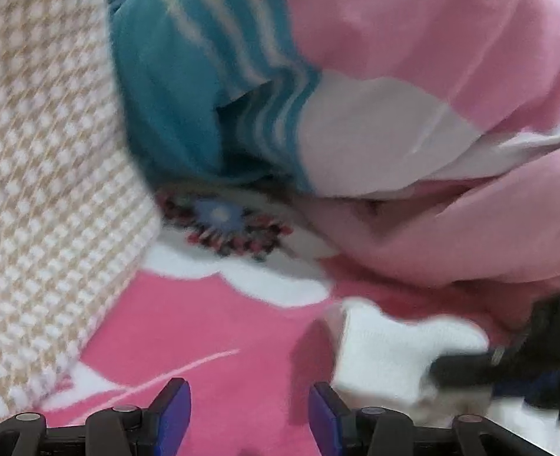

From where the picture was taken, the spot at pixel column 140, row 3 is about 25.8 cm away.
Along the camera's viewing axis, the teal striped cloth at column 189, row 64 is 27.2 cm out.
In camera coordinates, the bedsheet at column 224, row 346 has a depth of 22.6 cm.
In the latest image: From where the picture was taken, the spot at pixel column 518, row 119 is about 27.5 cm away.
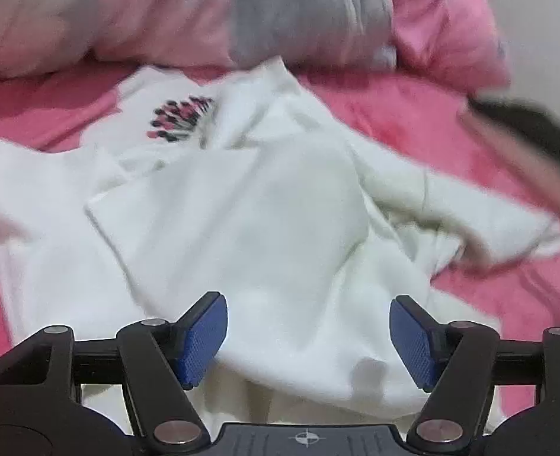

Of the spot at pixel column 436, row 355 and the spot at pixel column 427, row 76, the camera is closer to the spot at pixel column 436, row 355.
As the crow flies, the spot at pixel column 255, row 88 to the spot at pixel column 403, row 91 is 31.9 cm.
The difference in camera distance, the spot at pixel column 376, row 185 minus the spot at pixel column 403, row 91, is -29.0 cm.
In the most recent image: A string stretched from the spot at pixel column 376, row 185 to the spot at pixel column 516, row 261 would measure 16.1 cm.
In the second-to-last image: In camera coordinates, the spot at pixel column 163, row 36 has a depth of 26.2 cm.
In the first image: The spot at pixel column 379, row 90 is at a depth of 26.9 cm.
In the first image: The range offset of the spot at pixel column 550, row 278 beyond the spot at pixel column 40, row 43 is 13.0 cm.
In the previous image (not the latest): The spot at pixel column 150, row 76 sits 27.8 cm from the camera.
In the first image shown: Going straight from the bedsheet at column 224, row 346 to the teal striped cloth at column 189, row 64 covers 17.9 cm.
